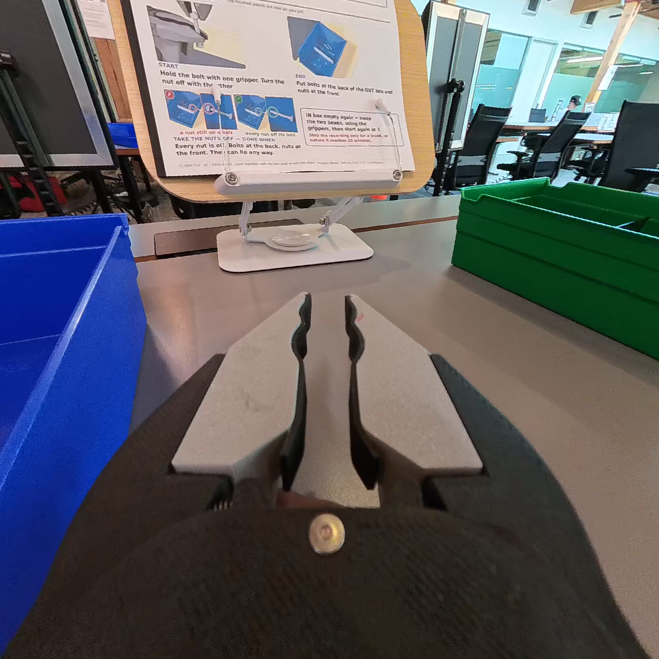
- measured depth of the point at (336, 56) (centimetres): 33.1
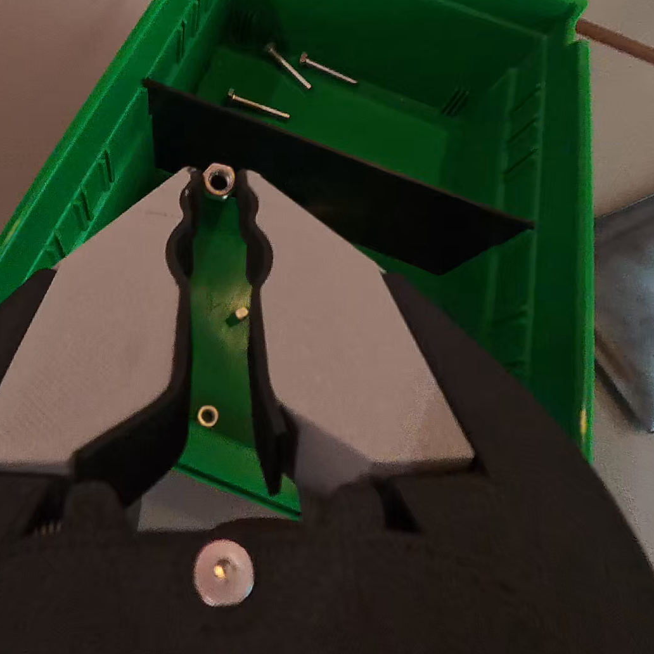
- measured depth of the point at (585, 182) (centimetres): 24.2
